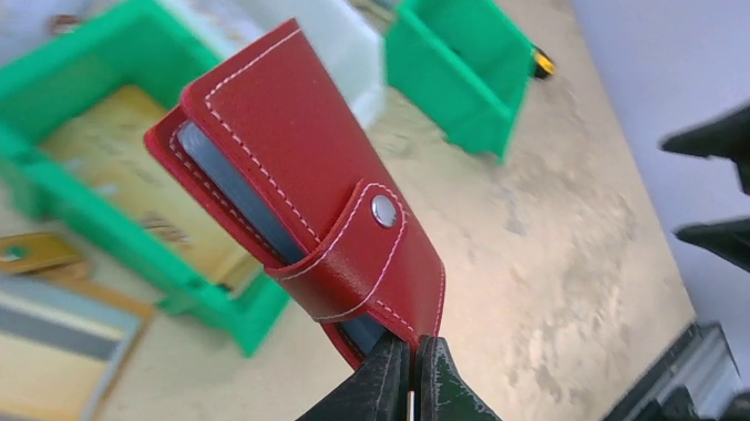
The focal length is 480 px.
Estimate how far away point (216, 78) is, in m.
0.112
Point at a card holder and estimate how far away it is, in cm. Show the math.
Location: (297, 162)
Endpoints: (212, 70), (377, 322)
Size in the image = √((377 - 212)² + (322 - 70)²) = 301 px
Actual size ≈ 7.6 cm
Depth = focal length × actual size / size in the image = 480 × 7.6 / 301 = 12.1 cm
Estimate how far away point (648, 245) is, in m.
0.734
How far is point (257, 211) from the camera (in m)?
0.123
